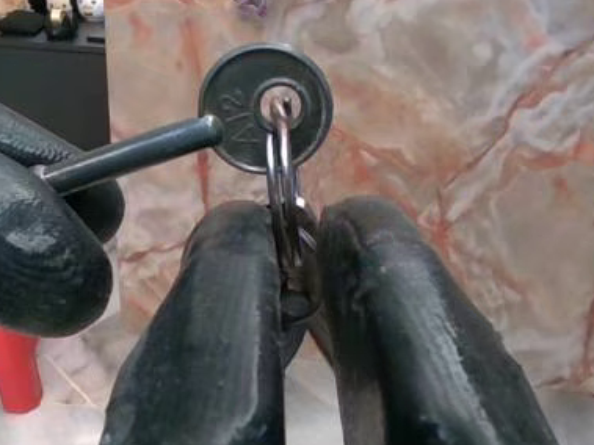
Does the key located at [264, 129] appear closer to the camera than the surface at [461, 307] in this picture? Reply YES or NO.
NO
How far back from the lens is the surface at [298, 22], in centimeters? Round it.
~86 centimeters
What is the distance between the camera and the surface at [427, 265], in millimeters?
~72 millimeters
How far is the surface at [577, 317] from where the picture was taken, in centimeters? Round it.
~97 centimeters
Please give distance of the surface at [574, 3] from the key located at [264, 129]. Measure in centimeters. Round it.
~83 centimeters
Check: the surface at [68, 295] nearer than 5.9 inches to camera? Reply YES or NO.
YES
